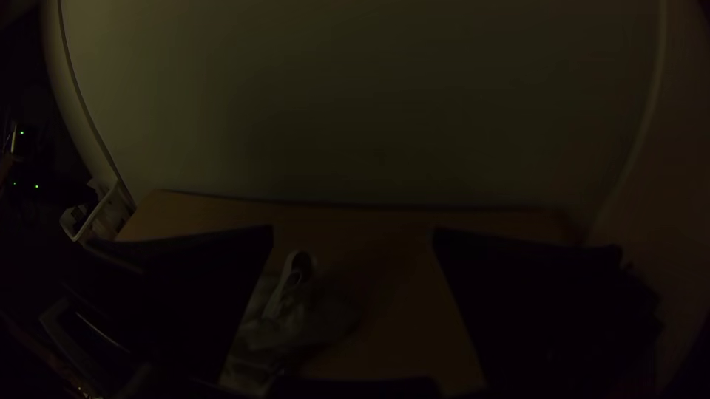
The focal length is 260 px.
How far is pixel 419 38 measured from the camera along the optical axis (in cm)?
32.8

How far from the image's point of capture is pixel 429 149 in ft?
1.463

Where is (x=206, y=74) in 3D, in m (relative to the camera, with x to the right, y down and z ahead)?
(-0.287, -0.185, 0.413)

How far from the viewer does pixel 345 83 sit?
39.6 centimetres

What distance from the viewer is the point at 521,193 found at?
18.48 inches

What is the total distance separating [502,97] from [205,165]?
2.224ft

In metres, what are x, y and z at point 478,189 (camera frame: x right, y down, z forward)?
(0.259, 0.044, 0.484)

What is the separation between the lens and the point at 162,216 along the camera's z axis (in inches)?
23.21

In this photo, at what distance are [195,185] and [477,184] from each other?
2.414 ft

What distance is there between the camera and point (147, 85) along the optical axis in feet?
1.444

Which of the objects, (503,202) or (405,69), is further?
(503,202)

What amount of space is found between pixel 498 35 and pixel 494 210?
0.355m

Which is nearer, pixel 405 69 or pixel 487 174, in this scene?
pixel 405 69

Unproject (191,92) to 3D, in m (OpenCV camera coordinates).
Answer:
(-0.346, -0.162, 0.444)

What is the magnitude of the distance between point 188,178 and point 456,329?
2.436ft

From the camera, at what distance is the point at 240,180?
23.11 inches

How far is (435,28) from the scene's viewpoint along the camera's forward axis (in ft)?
1.027

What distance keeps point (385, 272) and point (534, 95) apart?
1.306 feet

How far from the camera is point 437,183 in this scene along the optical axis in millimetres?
492

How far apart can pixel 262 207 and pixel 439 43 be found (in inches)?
19.99

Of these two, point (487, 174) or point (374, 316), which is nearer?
point (374, 316)

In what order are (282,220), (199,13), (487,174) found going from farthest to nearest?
(282,220), (487,174), (199,13)

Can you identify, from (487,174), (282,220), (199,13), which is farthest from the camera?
(282,220)
